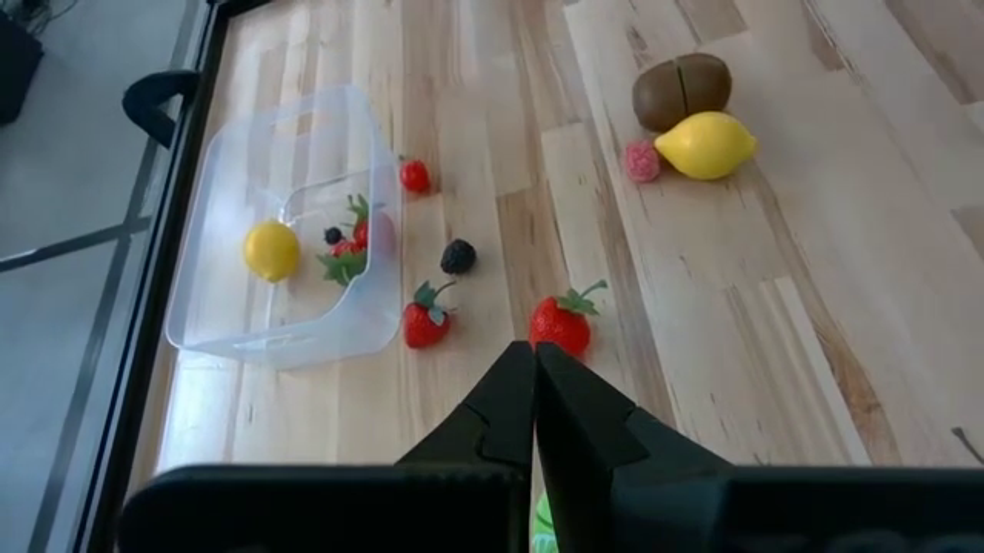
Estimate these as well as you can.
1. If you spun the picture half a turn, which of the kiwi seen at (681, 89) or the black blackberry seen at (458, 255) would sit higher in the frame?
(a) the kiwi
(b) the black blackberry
(b) the black blackberry
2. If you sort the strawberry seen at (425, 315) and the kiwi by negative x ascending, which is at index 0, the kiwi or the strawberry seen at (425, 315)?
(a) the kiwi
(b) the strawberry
(a) the kiwi
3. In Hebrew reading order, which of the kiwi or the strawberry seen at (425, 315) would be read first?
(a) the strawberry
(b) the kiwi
(b) the kiwi
